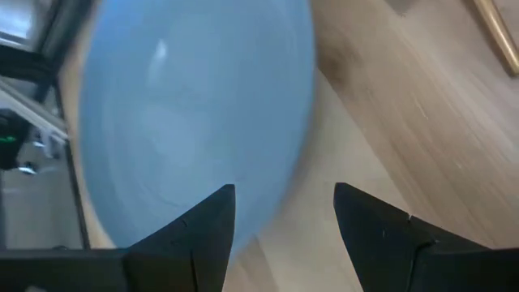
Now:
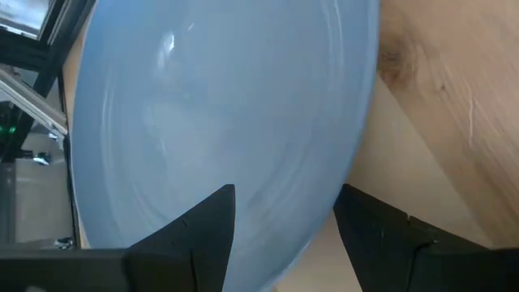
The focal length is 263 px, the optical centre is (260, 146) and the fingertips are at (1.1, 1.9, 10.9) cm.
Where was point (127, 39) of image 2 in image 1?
[124, 49]
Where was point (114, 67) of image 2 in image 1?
[113, 75]
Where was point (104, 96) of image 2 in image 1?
[105, 102]
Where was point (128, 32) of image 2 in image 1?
[125, 44]
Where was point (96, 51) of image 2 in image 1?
[96, 61]
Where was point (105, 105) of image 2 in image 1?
[106, 110]
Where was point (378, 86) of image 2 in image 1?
[323, 85]
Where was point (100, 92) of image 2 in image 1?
[102, 98]
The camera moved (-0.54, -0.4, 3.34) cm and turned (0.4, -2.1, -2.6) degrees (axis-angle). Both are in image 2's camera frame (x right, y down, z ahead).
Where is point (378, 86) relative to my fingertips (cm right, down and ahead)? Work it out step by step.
Match in image 1: (323, 85)
Lens distortion: small
With the camera's turn undone = (323, 85) rotated by (-0.4, 2.1, 2.6) degrees = (336, 90)
Disparity in x = 336 - 378 = -42 px
Pixels from centre = 336 - 260 = 76 px
Depth = (focal length * move right - pixels from centre * move ahead) / disparity = (263 * (-0.54) - 76 * 3.34) / (-42) = (-142.02 - 253.84) / (-42) = -395.86 / (-42) = 9.4 cm
Right of the camera = (x - centre x) * depth / focal length = (378 - 260) * 9.4 / 263 = 4.2 cm
Down from the camera = (y - centre y) * depth / focal length = (86 - 146) * 9.4 / 263 = -2.1 cm
Offset = (right, down, depth) - fingertips = (4.2, -2.1, 9.4) - (1.1, 1.9, 10.9) = (3.1, -4.0, -1.5) cm
Between the fingers? no
